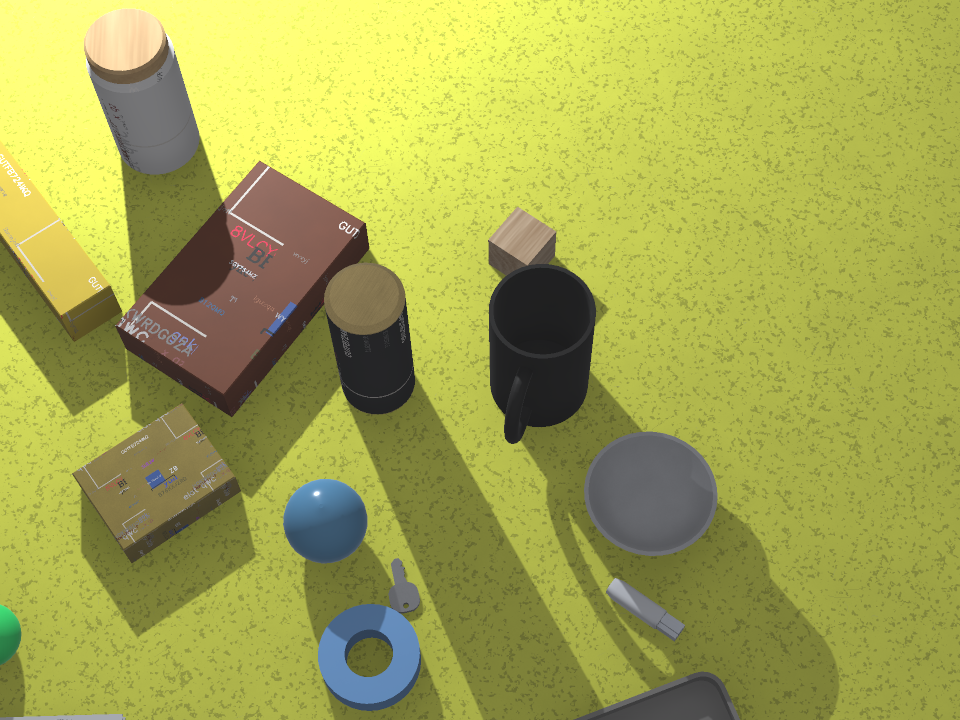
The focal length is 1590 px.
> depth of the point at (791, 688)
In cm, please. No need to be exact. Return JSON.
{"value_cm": 105}
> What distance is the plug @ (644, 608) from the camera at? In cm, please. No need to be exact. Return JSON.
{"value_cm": 106}
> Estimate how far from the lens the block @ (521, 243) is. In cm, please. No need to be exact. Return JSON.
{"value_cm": 116}
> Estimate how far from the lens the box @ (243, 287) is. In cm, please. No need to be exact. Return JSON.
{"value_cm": 114}
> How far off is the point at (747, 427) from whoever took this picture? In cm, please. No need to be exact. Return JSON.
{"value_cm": 113}
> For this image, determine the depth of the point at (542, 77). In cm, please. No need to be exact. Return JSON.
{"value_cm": 127}
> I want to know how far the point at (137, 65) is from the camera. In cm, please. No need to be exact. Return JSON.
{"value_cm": 112}
